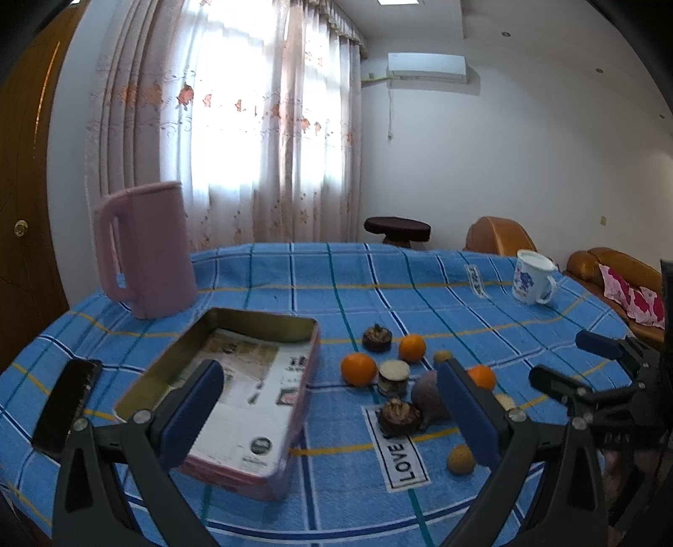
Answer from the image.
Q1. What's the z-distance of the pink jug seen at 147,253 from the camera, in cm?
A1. 32.1

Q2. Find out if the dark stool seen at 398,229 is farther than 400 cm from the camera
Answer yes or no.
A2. no

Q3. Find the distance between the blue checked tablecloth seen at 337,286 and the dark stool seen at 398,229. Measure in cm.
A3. 176.4

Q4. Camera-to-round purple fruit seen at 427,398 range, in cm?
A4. 20.2

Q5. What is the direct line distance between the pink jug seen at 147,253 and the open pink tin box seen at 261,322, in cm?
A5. 21.6

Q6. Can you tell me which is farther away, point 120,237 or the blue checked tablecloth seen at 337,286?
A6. blue checked tablecloth seen at 337,286

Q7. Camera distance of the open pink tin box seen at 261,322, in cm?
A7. 31.0

